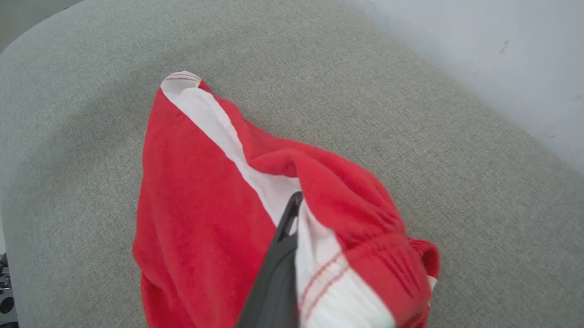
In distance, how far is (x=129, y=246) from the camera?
22.7cm

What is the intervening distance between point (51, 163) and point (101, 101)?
3.18 inches

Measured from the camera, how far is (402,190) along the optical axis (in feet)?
0.755

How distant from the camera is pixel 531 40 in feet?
0.941

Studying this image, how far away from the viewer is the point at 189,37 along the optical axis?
35.1 cm

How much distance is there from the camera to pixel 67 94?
0.324m

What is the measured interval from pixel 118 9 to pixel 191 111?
284 millimetres

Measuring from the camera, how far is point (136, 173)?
10.16 inches

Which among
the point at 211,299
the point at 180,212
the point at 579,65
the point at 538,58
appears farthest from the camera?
the point at 538,58

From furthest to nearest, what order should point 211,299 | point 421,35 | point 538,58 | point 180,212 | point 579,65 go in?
point 421,35 > point 538,58 > point 579,65 > point 180,212 > point 211,299

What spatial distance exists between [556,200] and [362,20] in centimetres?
30.9

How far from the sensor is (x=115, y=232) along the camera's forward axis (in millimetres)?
235

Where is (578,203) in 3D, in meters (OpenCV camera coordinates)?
(0.258, 0.036, 0.221)

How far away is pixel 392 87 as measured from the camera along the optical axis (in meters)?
0.300

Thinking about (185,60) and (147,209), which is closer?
(147,209)

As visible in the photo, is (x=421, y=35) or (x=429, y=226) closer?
(x=429, y=226)

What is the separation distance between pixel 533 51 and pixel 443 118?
15.0 cm

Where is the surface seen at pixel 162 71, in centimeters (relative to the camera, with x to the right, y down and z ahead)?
(-14.7, -10.6, 31.9)

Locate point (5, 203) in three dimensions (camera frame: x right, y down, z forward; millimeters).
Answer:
(-281, 39, 274)

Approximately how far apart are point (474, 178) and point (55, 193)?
1.276 ft

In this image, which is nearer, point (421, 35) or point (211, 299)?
point (211, 299)

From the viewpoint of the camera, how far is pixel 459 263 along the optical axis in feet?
0.649

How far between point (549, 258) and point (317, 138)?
0.215 m
